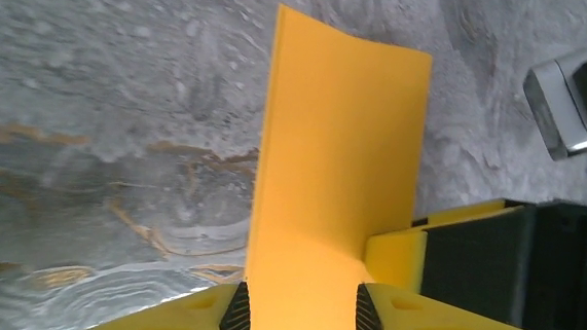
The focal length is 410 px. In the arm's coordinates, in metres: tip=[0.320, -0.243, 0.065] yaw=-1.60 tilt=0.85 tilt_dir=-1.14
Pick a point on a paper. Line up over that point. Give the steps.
Paper: at (338, 143)
Where the gripper would land: (187, 252)
Gap right in the picture ~ 0.072 m
Gap up in the picture ~ 0.030 m
Picture right, in the arm's axes = (cos(yaw), sin(yaw)) = (cos(-1.60), sin(-1.60)) = (-0.029, -1.000)
Picture up, in the arm's axes = (-sin(yaw), cos(yaw)) = (1.000, -0.029)
Move = gap right * picture right + gap up * picture up = 0.072 * (-0.029, -1.000) + 0.030 * (1.000, -0.029) = (0.028, -0.073) m
Goal = tip + move = (0.320, -0.243) + (0.028, -0.073) = (0.348, -0.316) m
Length of the move = sqrt(0.028**2 + (-0.073)**2) = 0.078 m
Already lined up (within 0.02 m)? 0.078 >= 0.02, so no
